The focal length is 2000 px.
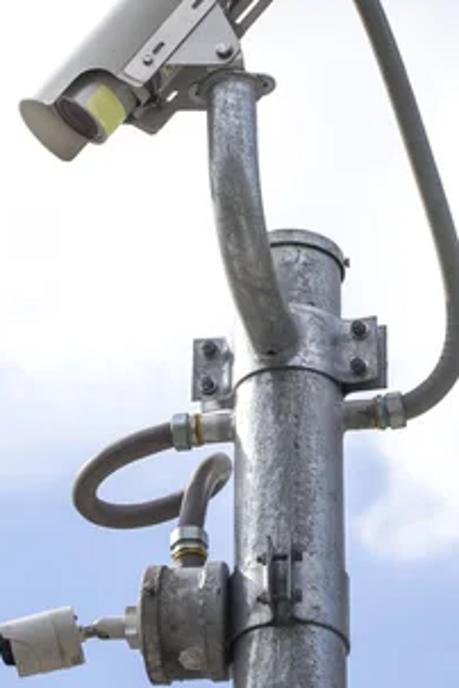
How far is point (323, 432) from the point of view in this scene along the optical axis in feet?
13.5

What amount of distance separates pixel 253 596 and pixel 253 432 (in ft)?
1.22

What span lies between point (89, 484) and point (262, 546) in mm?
710

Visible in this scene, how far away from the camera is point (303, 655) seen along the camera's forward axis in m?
3.84

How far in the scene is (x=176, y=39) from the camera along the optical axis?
439 cm

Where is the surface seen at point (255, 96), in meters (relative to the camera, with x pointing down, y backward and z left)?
(-0.54, -4.32, -0.06)

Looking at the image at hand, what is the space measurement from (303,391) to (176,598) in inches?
20.2

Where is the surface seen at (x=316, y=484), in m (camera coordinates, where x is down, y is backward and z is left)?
(0.28, -4.00, -0.17)

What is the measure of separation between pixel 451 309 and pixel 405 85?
0.55 meters

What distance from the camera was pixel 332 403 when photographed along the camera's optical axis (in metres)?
4.19

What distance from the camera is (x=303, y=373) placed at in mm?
4163

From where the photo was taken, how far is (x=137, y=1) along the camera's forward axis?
174 inches

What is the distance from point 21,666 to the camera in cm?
420

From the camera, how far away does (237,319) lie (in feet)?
13.7

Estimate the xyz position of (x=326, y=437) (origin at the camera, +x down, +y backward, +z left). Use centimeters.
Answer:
(19, -411, -20)

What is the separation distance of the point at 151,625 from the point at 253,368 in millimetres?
594

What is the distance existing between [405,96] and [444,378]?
2.20ft

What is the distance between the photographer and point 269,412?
4119 millimetres
